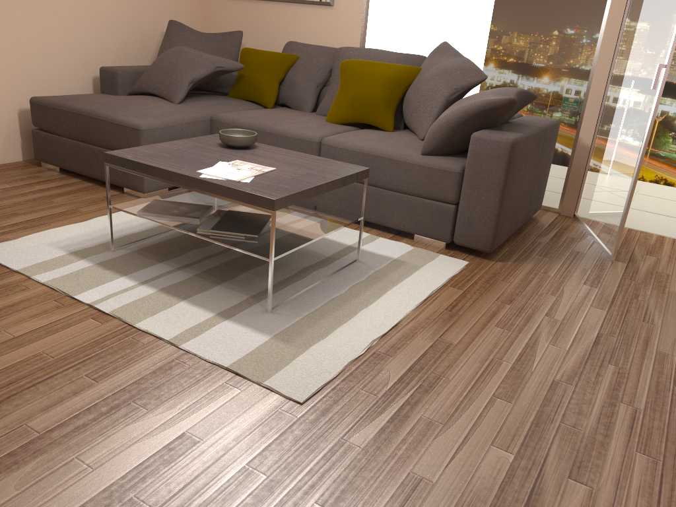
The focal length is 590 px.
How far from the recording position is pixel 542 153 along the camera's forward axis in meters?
4.03

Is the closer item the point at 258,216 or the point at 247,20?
the point at 258,216

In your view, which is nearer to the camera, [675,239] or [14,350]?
[14,350]

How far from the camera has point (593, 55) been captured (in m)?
4.29

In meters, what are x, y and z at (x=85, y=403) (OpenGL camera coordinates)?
(-0.87, -0.52, -2.03)

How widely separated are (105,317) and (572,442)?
1.96 metres

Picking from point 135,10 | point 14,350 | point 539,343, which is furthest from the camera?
point 135,10

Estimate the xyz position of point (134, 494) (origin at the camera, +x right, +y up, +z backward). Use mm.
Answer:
(-581, -688, -1669)

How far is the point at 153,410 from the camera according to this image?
79.4 inches

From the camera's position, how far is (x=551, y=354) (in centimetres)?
261

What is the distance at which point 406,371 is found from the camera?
2.38 metres

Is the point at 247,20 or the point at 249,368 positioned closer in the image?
the point at 249,368

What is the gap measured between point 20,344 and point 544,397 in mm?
2080

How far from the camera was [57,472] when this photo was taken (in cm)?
172

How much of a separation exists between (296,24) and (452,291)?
11.3ft

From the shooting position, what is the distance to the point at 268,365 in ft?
7.63

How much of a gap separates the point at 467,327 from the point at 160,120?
2.60 meters

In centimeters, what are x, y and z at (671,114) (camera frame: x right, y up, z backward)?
(444, 185, -780)

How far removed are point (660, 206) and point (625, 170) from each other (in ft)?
5.70

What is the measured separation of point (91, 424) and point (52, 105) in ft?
10.6

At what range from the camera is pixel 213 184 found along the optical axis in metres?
2.69

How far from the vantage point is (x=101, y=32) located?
16.7 ft

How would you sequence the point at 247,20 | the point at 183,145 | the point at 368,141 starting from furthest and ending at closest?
the point at 247,20, the point at 368,141, the point at 183,145
